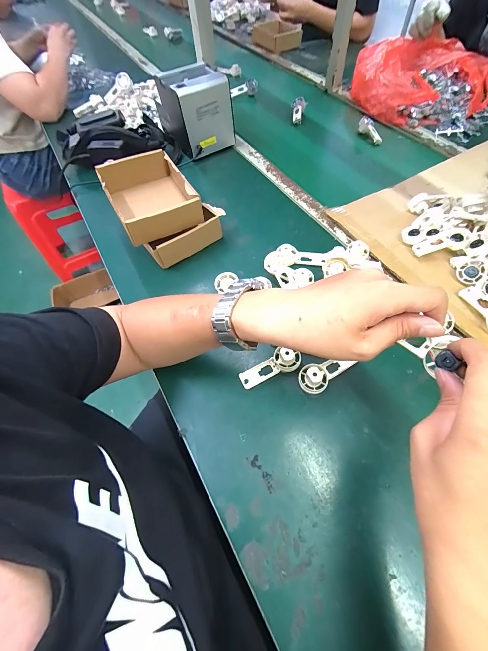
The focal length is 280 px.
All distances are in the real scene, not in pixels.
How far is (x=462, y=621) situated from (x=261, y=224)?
544 millimetres

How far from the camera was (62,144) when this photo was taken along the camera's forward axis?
0.720 m

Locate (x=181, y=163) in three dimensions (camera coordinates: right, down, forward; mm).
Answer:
(-147, -394, 672)

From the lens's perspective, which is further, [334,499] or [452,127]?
[452,127]

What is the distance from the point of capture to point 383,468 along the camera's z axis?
0.338 meters

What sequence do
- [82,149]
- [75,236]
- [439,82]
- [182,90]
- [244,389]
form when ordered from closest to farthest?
[244,389] → [182,90] → [82,149] → [439,82] → [75,236]

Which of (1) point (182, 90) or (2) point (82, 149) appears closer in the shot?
(1) point (182, 90)

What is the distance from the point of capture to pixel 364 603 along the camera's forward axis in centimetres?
28.2

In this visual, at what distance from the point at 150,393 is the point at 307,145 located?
788 mm

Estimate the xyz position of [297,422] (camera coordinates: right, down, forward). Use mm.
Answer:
(73, 128, 373)

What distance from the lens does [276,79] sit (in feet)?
3.218

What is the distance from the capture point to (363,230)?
1.702 feet

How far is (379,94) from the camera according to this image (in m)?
0.776

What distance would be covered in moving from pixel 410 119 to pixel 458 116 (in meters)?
0.134

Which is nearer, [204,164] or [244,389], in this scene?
[244,389]

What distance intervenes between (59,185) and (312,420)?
125.0 cm

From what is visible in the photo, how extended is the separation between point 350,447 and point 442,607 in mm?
190

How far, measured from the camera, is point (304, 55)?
1.116 m

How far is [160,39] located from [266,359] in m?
1.609

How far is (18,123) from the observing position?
898 millimetres

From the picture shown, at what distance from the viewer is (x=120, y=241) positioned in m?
0.678

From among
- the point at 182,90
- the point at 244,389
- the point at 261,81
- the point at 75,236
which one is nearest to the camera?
the point at 244,389

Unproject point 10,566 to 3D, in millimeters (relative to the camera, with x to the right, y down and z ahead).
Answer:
(-132, 137, 177)
